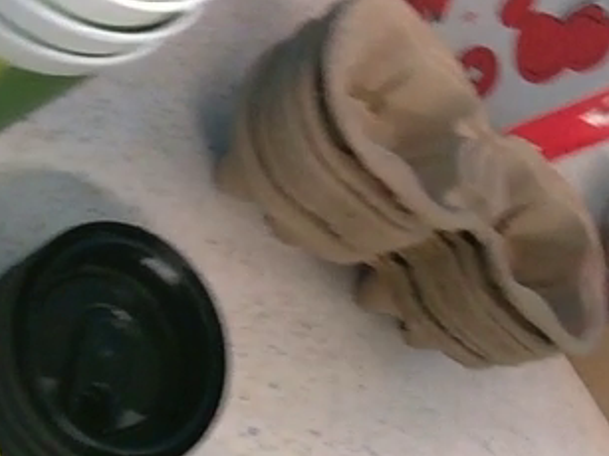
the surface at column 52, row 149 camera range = 33.7 cm
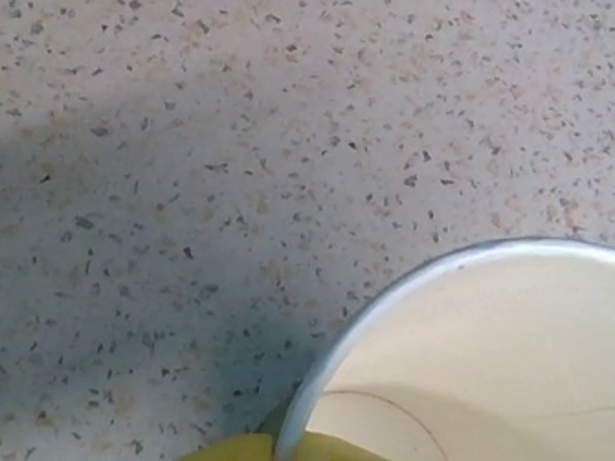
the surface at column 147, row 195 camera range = 19.8 cm
